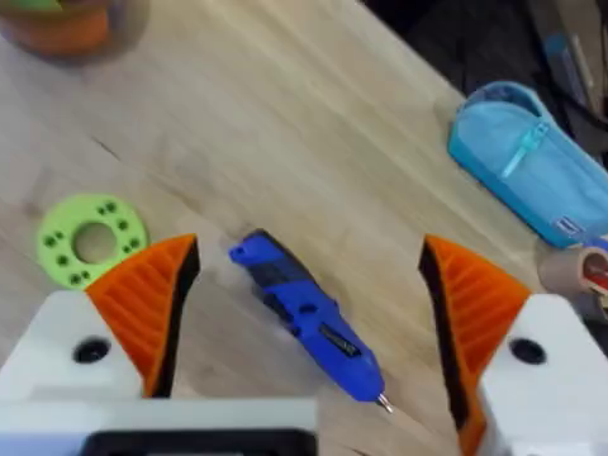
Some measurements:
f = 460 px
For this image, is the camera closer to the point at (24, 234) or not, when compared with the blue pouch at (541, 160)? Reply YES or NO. YES.
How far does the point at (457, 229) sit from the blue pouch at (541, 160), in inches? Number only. 4.7
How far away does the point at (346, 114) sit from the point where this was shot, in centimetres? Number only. 52.5
